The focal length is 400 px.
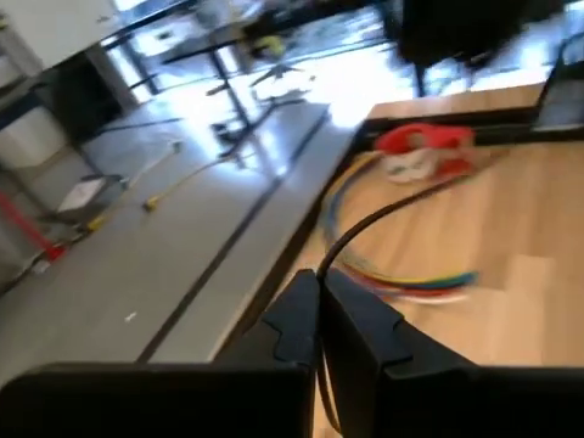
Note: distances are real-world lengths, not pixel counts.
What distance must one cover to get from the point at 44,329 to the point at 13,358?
19.4cm

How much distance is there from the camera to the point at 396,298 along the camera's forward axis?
468mm

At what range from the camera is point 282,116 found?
315.1 cm

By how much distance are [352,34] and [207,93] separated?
62.37 inches

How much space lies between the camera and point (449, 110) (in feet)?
2.368

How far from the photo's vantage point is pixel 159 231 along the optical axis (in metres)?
2.454

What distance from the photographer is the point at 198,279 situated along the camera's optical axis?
1.956 metres

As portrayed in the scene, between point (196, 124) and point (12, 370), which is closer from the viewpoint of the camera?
point (12, 370)

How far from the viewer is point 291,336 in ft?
0.217

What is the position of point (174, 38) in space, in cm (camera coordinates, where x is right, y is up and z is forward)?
(-75.2, 115.4, 249.3)

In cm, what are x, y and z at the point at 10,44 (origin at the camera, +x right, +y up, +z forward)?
(-184.4, 114.2, 250.3)

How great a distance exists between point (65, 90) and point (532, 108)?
4.332 meters

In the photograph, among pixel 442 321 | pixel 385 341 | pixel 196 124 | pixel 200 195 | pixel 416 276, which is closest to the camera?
pixel 385 341

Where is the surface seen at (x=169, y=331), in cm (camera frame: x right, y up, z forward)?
(-55.2, -50.7, 174.9)

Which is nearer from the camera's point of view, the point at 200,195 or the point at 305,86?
the point at 200,195

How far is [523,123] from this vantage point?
1.986 feet

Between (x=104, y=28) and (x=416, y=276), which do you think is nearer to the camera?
(x=416, y=276)

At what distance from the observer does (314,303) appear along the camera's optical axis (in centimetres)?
8.2

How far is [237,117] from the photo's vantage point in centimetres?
330.6

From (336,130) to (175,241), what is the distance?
1264mm

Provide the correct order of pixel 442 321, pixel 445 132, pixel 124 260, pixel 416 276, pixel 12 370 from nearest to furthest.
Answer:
pixel 442 321, pixel 416 276, pixel 445 132, pixel 12 370, pixel 124 260

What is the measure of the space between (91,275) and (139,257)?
0.339 metres

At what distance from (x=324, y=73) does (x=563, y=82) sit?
3.030 metres
